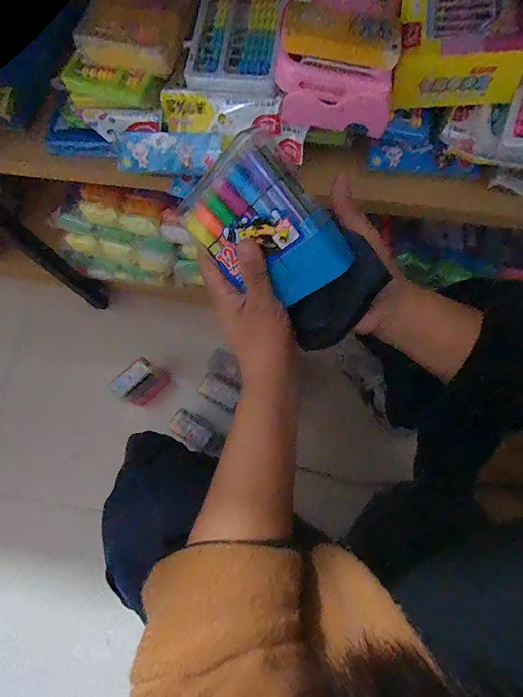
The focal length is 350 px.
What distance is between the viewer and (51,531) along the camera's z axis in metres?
0.843

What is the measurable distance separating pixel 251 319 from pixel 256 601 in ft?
0.651

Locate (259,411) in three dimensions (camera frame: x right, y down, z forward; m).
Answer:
(-0.001, 0.051, 0.284)

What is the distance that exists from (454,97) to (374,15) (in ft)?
0.361

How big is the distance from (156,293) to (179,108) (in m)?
0.468

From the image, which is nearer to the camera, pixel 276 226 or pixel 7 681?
pixel 276 226

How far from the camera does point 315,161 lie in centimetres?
42.0

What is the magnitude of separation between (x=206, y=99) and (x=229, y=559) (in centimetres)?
42.6

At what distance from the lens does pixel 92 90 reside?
0.400m

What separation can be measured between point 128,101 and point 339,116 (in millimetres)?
235

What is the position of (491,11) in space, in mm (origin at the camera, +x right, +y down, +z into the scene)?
(212, -312, 327)

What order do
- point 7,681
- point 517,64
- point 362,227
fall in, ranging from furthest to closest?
point 7,681, point 517,64, point 362,227

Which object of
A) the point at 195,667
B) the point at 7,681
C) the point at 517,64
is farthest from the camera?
the point at 7,681

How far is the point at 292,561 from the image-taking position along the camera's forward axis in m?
0.276

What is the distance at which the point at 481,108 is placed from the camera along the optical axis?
362 millimetres

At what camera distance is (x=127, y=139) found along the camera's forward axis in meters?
0.395

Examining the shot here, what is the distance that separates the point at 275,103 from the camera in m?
0.362

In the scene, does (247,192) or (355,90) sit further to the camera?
(355,90)

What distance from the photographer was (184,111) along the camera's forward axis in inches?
14.99

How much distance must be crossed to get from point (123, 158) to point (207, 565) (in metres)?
0.417

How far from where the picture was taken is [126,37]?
0.368 m

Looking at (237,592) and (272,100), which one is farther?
(272,100)

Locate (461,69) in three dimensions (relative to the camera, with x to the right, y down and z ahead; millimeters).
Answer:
(189, -264, 334)
